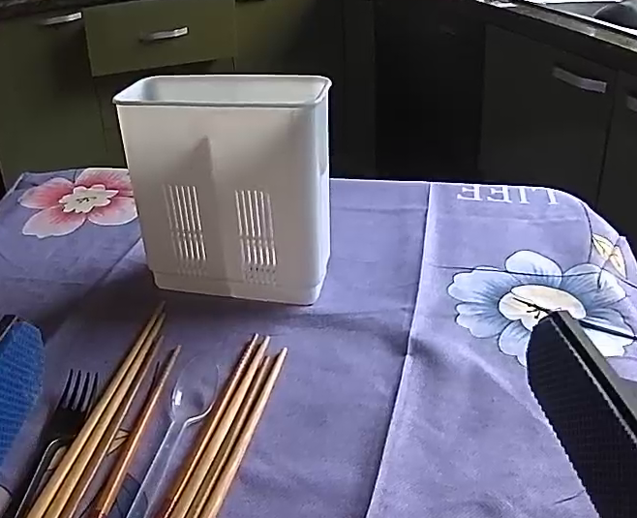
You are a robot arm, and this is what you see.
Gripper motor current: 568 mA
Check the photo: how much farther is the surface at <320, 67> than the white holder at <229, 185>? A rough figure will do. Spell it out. one hundred sixty-one centimetres
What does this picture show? A white slotted container stands on a purple floral tablecloth in a kitchen, with chopsticks, a fork and a clear spoon lying in front of it and gripper fingers at the edges.
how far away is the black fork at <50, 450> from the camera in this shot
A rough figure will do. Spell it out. thirty-two centimetres
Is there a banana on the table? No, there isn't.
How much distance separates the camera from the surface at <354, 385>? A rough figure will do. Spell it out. thirty-seven centimetres
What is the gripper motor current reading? 568 mA
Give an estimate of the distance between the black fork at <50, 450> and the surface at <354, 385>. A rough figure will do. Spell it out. nineteen centimetres
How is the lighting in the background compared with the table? The background is darker.
